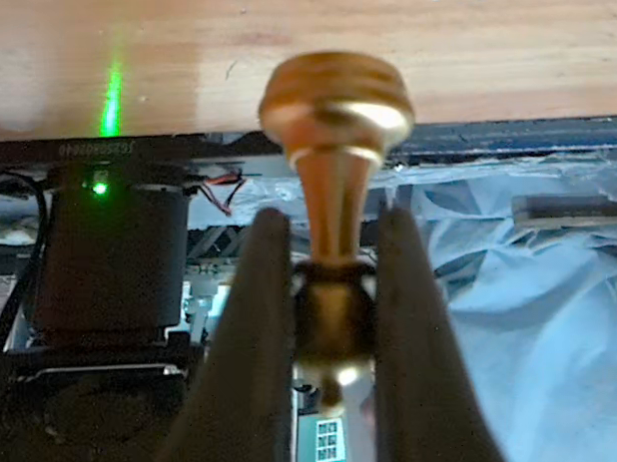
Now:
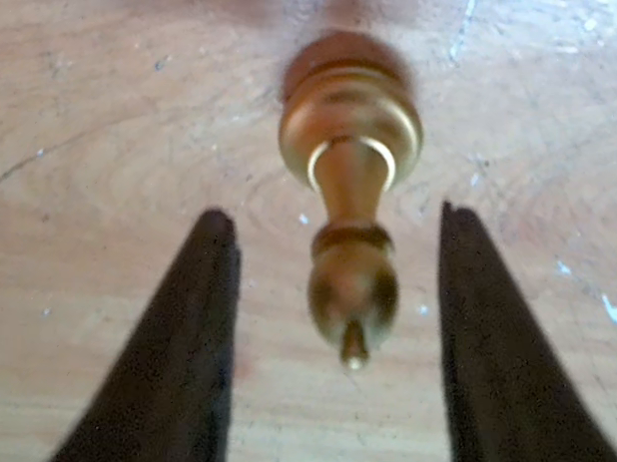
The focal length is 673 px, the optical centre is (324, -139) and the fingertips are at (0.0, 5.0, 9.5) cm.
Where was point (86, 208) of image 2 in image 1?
out of view
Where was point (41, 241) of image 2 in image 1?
[63, 3]
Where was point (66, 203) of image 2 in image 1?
out of view
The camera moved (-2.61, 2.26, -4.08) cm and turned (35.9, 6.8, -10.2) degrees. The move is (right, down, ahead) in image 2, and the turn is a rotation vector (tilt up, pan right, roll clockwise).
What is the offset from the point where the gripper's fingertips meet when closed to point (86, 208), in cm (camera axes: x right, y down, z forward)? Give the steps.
Match in image 1: out of view, so can't triangulate
Depth ≈ 13.6 cm
Right of the camera ≈ -4.8 cm
Down from the camera ≈ 6.6 cm
Offset = (right, down, depth) − fingertips = (-4.8, 6.6, 13.6) − (0.0, 5.0, 9.5) = (-4.8, 1.6, 4.1) cm
Would closing now pinch that exact spot? no
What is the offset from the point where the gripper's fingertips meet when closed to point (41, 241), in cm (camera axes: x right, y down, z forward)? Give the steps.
Match in image 1: (63, 3)
Lens distortion: small
With the camera's turn undone = (63, 3) rotated by (-35.9, -6.8, 10.2) degrees = (-260, 538)
Shift in x = -260 − 41 = -301 px
Pixels from centre = -260 − 324 = -584 px
Depth = (focal length × move right − pixels from centre × move ahead) ÷ shift = (673 × (-2.61) − (-584) × (-4.08)) ÷ (-301) = (-1756.53 − 2382.72) ÷ (-301) = -4139.25 ÷ (-301) = 13.8 cm
Right of the camera ≈ -5.8 cm
Down from the camera ≈ 7.3 cm
Offset = (right, down, depth) − fingertips = (-5.8, 7.3, 13.8) − (0.0, 5.0, 9.5) = (-5.8, 2.3, 4.3) cm
Would closing now pinch that exact spot? no
